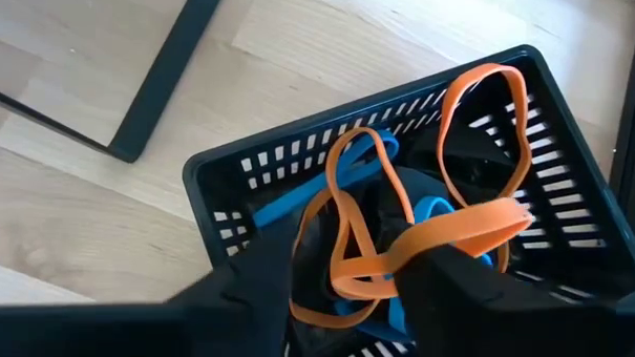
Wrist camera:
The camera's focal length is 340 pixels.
Tell me if the small black basket at pixel (x=225, y=202) is nearer to the camera than 3 inches. Format: JSON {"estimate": false}
Tell me if the spot at pixel (x=300, y=108) is nearer to the camera than 18 inches. Format: JSON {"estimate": true}
Tell me if the spot at pixel (x=579, y=234) is nearer to the camera than 12 inches. Format: JSON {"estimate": true}
Tell me if the spot at pixel (x=372, y=5) is nearer to the camera than 10 inches. Format: JSON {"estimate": true}
